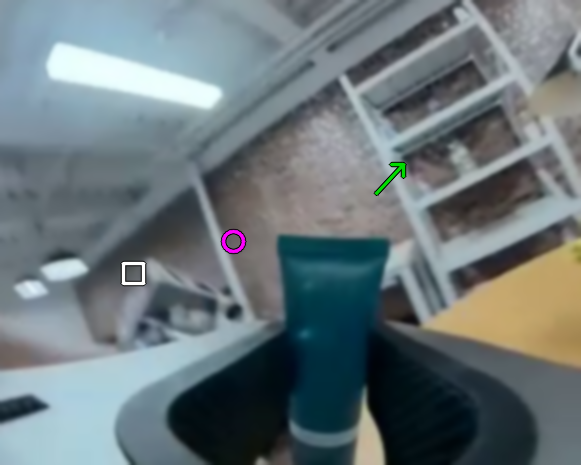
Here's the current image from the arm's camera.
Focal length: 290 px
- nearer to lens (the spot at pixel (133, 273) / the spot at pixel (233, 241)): spot at pixel (233, 241)
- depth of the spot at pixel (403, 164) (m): 2.20
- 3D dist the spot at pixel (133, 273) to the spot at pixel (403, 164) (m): 4.53
